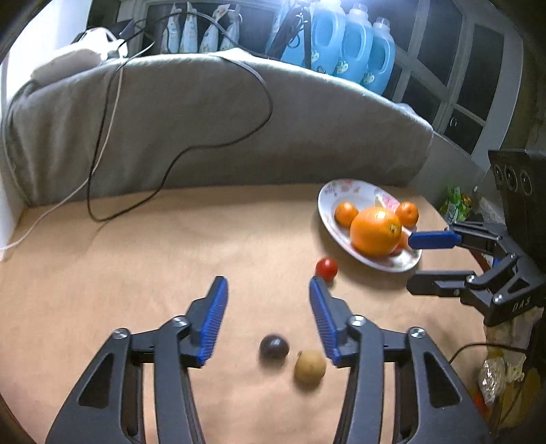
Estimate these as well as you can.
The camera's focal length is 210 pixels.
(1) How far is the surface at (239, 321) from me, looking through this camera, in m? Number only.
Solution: 0.17
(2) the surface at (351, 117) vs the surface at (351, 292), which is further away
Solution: surface at (351, 117)
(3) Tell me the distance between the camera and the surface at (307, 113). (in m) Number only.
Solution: 0.26
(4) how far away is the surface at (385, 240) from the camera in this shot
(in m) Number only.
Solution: 0.21
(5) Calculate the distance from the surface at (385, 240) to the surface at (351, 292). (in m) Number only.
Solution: 0.07
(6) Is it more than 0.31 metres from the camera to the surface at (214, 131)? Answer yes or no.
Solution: no
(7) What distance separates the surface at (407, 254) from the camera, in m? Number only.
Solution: 0.25
